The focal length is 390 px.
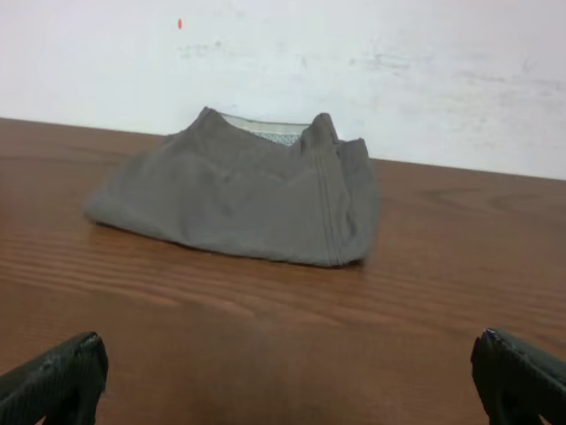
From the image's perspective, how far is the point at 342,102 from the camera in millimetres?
555

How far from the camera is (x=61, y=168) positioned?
0.496 metres

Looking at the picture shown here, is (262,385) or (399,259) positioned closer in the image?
(262,385)

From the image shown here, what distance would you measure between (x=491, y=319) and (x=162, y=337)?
27.3 cm

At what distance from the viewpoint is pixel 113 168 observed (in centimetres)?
50.6

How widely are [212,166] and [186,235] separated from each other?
5.19 inches

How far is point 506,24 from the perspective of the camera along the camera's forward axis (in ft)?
1.601

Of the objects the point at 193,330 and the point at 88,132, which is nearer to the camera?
the point at 193,330

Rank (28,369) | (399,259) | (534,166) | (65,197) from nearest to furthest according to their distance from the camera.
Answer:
(28,369), (399,259), (65,197), (534,166)

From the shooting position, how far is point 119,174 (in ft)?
1.383

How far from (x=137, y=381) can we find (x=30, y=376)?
0.704ft

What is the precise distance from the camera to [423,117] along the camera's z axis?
1.829ft

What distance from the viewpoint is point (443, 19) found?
1.611ft

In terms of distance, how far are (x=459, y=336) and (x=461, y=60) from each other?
14.86 inches

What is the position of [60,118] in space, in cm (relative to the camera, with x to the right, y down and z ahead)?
(-34.2, -14.5, 60.1)

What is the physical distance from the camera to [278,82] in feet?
1.793

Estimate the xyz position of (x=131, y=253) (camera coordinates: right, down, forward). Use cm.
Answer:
(-14.2, 3.9, 36.8)

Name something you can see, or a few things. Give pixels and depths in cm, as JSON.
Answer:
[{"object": "white wall", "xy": [384, 57], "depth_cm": 52.0}]
